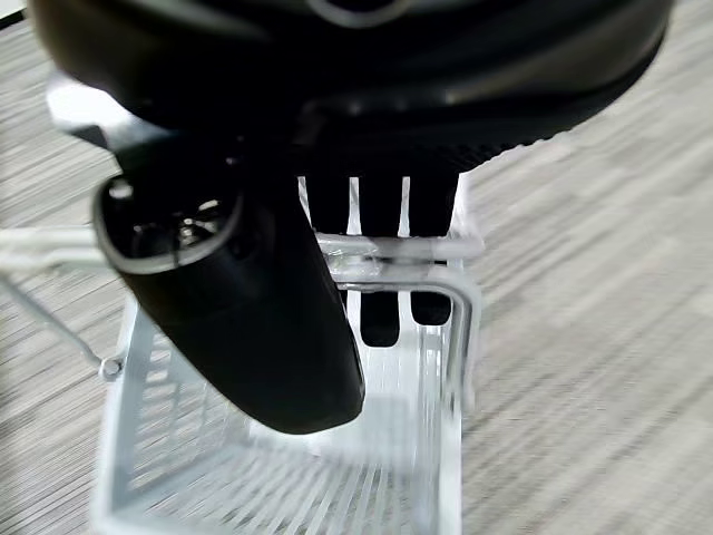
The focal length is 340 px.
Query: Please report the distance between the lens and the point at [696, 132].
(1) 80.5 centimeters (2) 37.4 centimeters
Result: (1)
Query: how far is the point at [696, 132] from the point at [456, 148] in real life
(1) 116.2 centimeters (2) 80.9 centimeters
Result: (1)
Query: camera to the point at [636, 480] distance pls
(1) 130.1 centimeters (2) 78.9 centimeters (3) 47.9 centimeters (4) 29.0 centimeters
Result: (3)
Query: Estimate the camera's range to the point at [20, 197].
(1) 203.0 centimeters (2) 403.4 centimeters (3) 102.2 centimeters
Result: (3)
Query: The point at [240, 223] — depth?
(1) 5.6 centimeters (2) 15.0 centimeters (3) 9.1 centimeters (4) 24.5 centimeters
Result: (1)
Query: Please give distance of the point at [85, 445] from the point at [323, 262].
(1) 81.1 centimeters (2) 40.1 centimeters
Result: (1)
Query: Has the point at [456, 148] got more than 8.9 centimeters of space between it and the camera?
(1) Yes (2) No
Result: (2)
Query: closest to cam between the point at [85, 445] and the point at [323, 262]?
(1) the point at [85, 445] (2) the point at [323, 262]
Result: (2)
